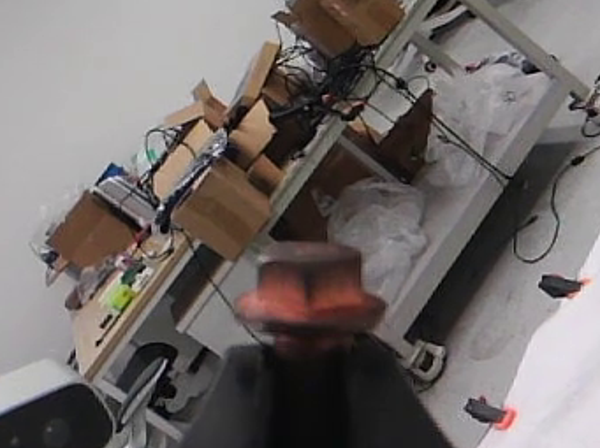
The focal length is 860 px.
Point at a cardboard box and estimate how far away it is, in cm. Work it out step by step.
Location: (226, 209)
Edges: (194, 185), (257, 233)
Apparent size = √((257 − 194)² + (233 − 185)²) = 79 px
Actual size ≈ 22.2 cm
Depth = focal length × actual size ÷ apparent size = 860 × 22.2 ÷ 79 = 241.7 cm
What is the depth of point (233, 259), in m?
2.434
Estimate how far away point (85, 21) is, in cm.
390.2
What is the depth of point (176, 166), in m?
2.956
